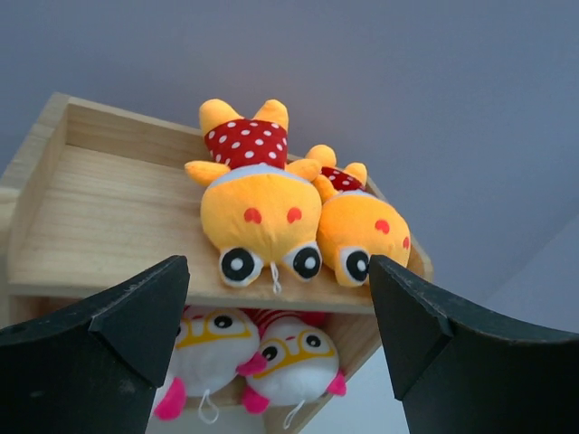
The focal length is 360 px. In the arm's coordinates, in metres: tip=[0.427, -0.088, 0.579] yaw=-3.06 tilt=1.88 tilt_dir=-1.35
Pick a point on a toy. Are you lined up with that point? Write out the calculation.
Toy: at (260, 201)
Spot straight below the gripper: (191, 425)
Offset right in the picture ≈ 0.001 m
Offset up in the picture ≈ 0.148 m
Picture right, in the arm's axes = (cos(yaw), sin(yaw)) = (cos(-3.06), sin(-3.06)) = (-0.997, -0.082)
Picture up, in the arm's axes = (-sin(yaw), cos(yaw)) = (0.082, -0.997)
Move = offset right · picture right + offset up · picture up = 0.001 · (-0.997, -0.082) + 0.148 · (0.082, -0.997) = (0.011, -0.148) m
Target = tip + move = (0.427, -0.088) + (0.011, -0.148) = (0.438, -0.236) m
Distance to move = √(0.011² + (-0.148)²) = 0.148 m
Lined up (within 0.02 m)? 0.148 ≥ 0.02, so no
